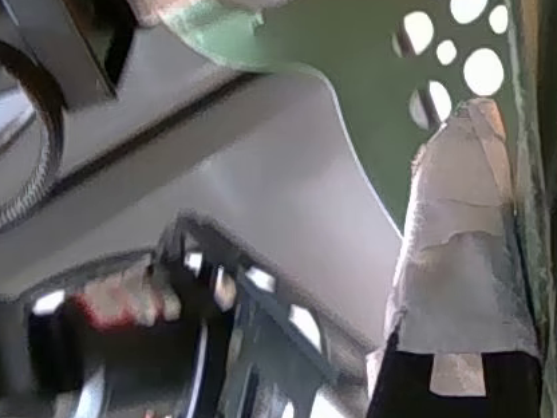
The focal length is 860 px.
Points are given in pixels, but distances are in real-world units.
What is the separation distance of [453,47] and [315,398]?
333 mm

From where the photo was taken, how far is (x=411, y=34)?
294 mm

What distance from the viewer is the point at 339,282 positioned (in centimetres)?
127.7

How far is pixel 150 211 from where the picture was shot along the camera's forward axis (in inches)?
43.25

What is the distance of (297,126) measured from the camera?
117.5 centimetres

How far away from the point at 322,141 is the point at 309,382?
0.641m

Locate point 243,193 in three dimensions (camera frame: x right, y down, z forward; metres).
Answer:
(-0.042, -0.022, 1.162)

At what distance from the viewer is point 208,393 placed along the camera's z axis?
654 mm

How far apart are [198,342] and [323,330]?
10.2 cm

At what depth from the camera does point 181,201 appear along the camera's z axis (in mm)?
1110

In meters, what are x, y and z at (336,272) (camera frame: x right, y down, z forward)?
(0.088, 0.091, 1.275)

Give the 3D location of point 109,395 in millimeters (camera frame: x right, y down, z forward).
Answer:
(-109, 124, 618)

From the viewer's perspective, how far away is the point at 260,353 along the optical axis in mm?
632

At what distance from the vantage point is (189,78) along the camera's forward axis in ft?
3.506

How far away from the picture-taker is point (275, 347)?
2.033ft
